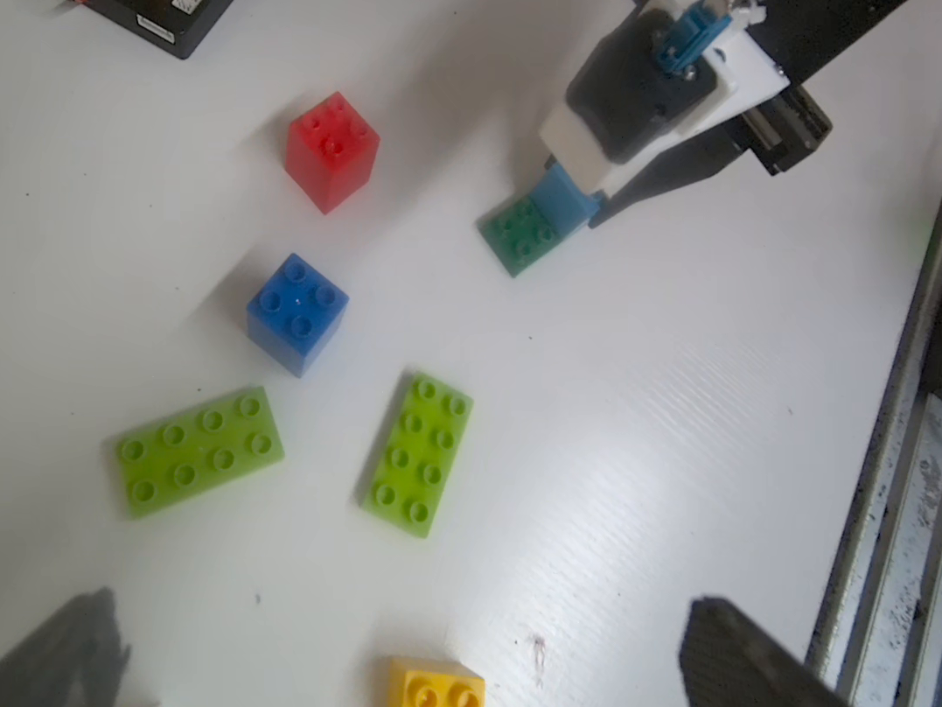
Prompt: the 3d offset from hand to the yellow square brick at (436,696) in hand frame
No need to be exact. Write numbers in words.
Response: right one centimetre, down thirteen centimetres, forward seven centimetres

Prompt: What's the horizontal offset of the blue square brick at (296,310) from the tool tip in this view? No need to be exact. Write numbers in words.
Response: left four centimetres

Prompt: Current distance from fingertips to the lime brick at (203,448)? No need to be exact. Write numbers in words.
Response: seventeen centimetres

